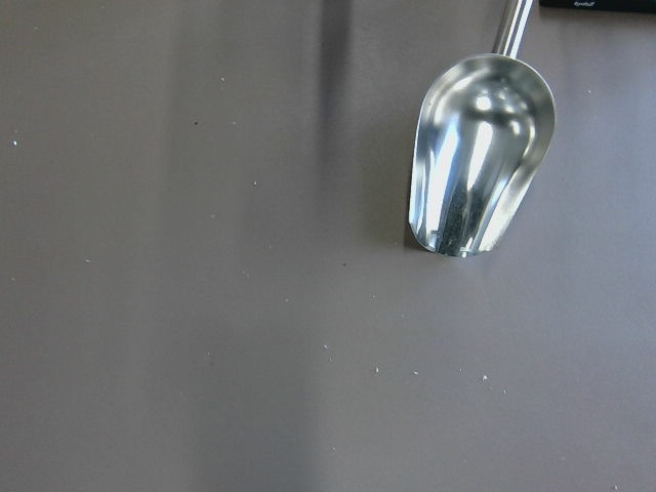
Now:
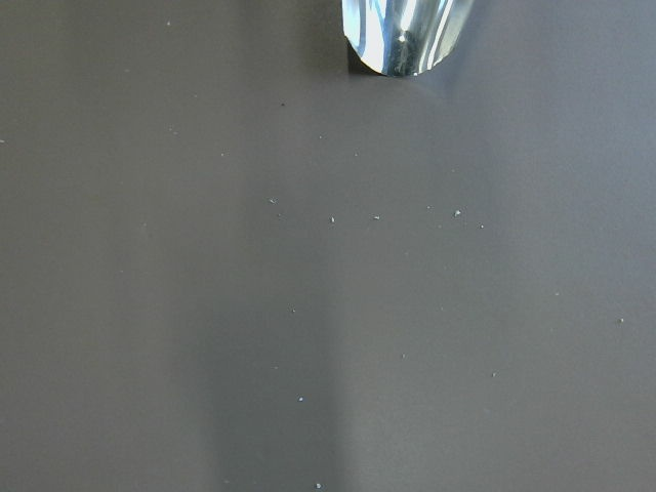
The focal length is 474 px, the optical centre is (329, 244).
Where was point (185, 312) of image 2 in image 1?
[233, 438]
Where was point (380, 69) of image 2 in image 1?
[431, 247]
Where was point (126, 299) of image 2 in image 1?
[180, 420]
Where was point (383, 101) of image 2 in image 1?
[430, 274]
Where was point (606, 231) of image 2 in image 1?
[607, 408]
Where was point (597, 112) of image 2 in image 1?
[604, 307]
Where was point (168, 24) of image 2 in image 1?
[255, 182]
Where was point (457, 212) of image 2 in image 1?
[484, 377]
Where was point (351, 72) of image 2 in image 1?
[405, 245]
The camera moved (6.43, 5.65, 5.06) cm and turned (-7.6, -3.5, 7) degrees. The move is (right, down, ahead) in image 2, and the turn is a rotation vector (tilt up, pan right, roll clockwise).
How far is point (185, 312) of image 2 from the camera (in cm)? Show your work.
Match in image 1: (233, 438)
Lens distortion: small
Corrected for the turn = (233, 438) rotated by (7.6, 3.5, -7) degrees = (286, 375)
Shift in x = 286 - 185 = 101 px
Pixels from centre = 286 - 329 = -43 px
Depth = (focal length × move right - pixels from centre × move ahead) / shift = (474 × 6.43 - (-43) × 5.06) / 101 = (3047.82 - (-217.58)) / 101 = 3265.4 / 101 = 32.3 cm
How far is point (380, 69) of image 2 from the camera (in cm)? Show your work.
Match in image 1: (431, 247)
Lens distortion: small
Corrected for the turn = (431, 247) rotated by (7.6, 3.5, -7) degrees = (459, 169)
Shift in y = 169 - 69 = 100 px
Pixels from centre = 169 - 244 = -75 px
Depth = (focal length × move down - pixels from centre × move ahead) / shift = (474 × 5.65 - (-75) × 5.06) / 100 = (2678.1 - (-379.5)) / 100 = 3057.6 / 100 = 30.6 cm
